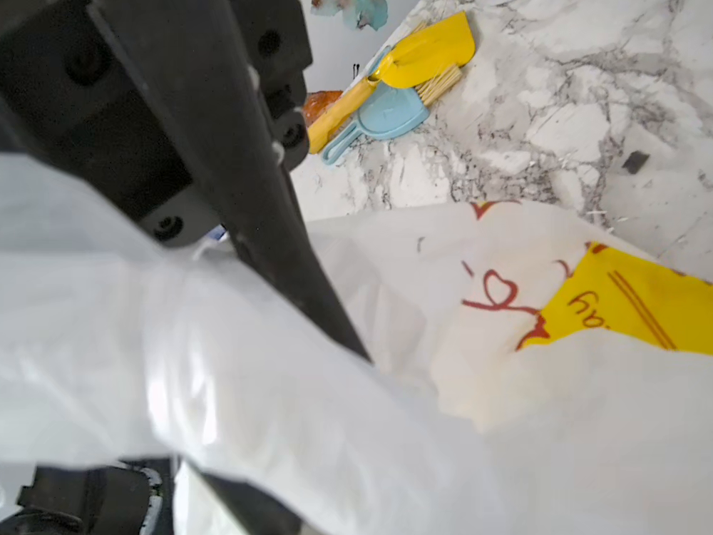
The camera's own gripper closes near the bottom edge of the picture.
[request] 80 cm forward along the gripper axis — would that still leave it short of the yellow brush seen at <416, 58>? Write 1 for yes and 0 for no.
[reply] 0
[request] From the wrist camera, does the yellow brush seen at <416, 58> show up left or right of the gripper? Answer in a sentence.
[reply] Relative to the end effector, the yellow brush seen at <416, 58> falls on the right.
